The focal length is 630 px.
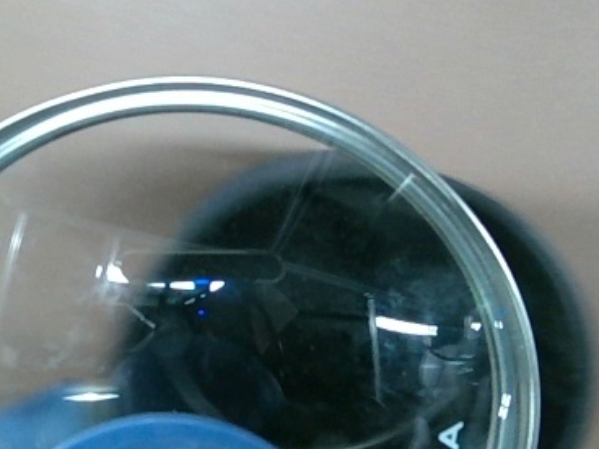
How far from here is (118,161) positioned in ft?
0.896

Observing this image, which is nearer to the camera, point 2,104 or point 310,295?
point 310,295

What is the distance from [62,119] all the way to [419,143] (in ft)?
0.552

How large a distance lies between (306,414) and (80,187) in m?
0.141

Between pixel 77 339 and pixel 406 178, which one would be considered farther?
pixel 77 339

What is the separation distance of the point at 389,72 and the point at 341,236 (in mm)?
97

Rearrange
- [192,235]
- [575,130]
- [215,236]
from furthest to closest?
[575,130] → [192,235] → [215,236]

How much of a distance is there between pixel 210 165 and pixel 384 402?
13.4 cm

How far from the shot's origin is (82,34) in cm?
26.4

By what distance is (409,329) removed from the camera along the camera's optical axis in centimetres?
20.8

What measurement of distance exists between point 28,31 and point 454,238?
19.5 cm

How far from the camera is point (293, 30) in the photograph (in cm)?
27.2

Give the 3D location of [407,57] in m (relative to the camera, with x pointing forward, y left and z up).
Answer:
(0.280, -0.045, 0.071)

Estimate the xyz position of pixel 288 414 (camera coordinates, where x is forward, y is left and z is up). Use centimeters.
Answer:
(20.7, 0.4, -6.3)

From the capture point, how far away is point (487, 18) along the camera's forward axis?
11.03 inches

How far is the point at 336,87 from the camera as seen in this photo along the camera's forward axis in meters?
0.280

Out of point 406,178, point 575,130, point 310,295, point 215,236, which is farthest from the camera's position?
point 575,130

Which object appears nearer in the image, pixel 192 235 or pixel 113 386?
pixel 113 386

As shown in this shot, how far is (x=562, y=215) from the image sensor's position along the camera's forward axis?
304 millimetres

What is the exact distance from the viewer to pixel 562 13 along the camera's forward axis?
28.3 cm

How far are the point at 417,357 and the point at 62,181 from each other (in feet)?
0.541

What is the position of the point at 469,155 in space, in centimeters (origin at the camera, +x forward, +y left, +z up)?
(29.3, -7.5, 3.0)

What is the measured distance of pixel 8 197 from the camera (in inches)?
9.89
